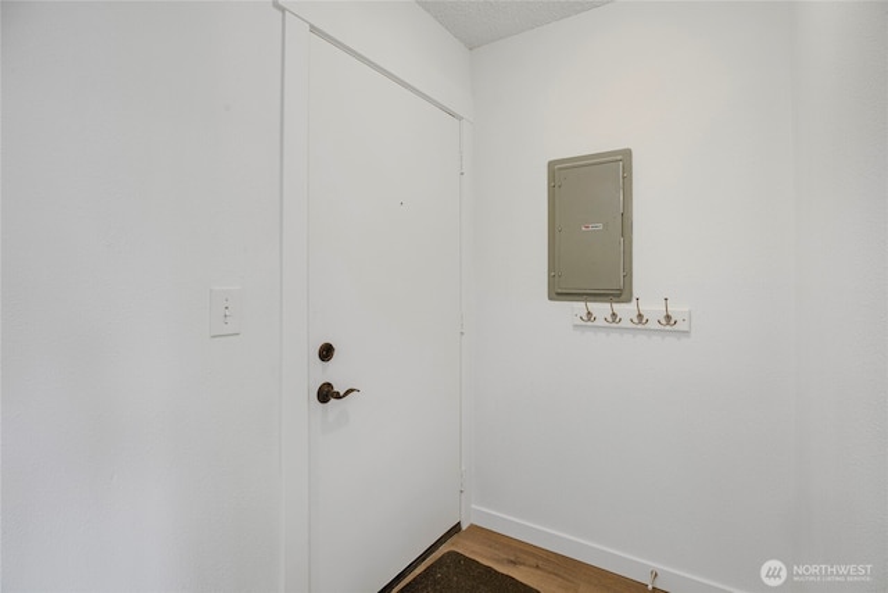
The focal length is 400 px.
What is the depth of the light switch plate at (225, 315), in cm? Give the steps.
Edges: (224, 287), (225, 336)
Real span ≈ 13.4 cm
Span in the image = sqrt((225 - 224)^2 + (336 - 287)^2) = 49 px
Distance = focal length * real span / span in the image = 400 * 13.4 / 49 = 109.4 cm
